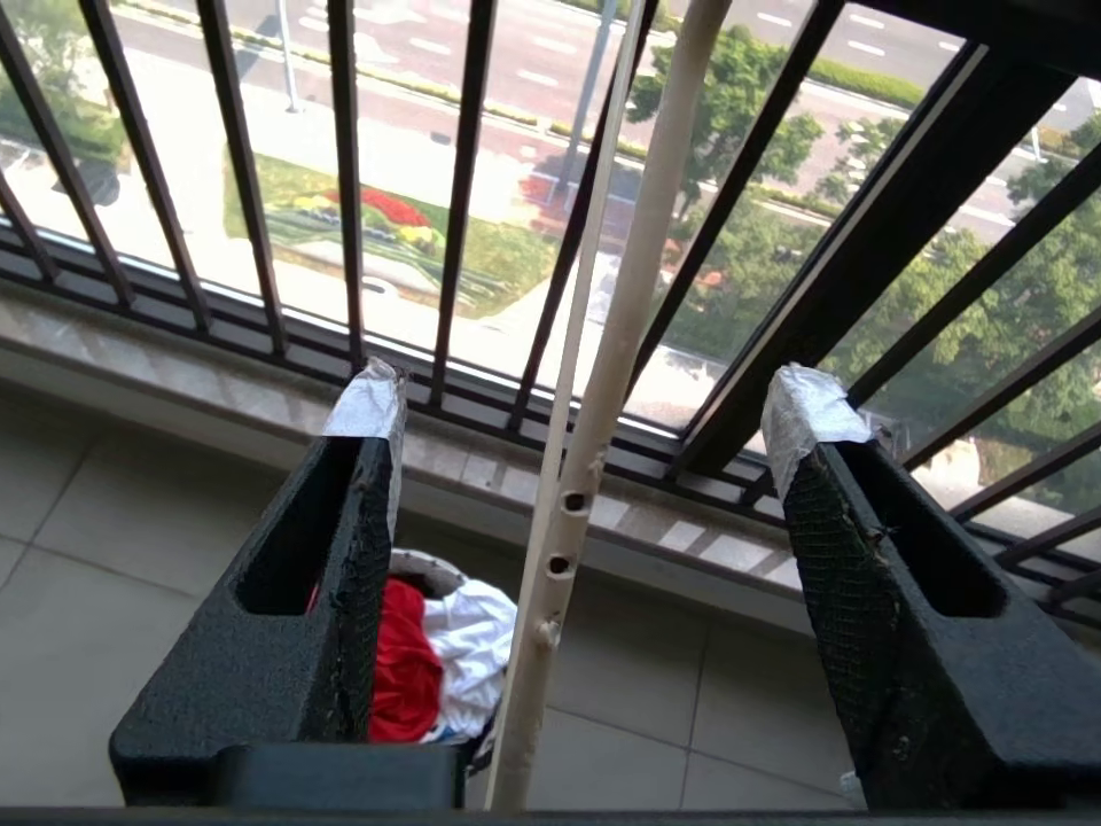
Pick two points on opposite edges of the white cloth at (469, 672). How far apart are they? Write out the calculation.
Physical size ≈ 19.3 cm
Endpoints: (469, 579), (469, 739)
Apparent size = 739 - 579 = 160 px
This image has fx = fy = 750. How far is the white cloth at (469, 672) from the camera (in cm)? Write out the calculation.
Depth = focal length × physical size / apparent size = 750 × 19.3 / 160 = 90.5 cm
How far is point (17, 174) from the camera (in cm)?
101.8
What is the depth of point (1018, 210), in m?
0.63
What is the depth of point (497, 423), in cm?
112.6
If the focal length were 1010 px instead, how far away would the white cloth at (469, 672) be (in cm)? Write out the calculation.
Depth = focal length × physical size / apparent size = 1010 × 19.3 / 160 = 121.8 cm
